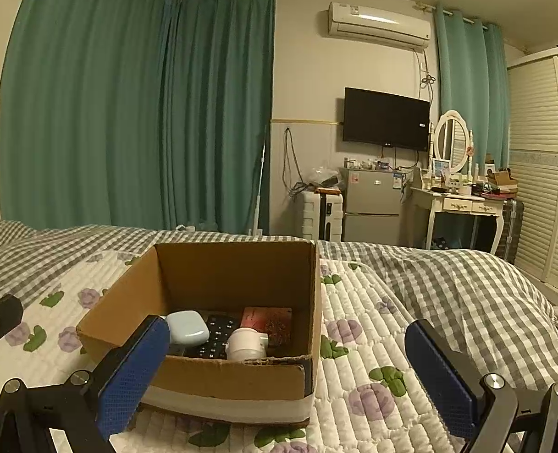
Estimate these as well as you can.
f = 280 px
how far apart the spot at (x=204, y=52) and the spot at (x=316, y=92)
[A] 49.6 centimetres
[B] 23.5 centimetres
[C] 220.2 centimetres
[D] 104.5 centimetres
D
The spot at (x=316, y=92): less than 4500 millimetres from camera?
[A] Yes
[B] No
A
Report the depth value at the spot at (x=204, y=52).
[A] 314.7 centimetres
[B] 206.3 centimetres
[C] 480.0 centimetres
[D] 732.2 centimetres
B
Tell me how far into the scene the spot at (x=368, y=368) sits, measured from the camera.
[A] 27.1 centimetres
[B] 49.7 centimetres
A
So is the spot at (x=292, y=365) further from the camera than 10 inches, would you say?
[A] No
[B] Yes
A
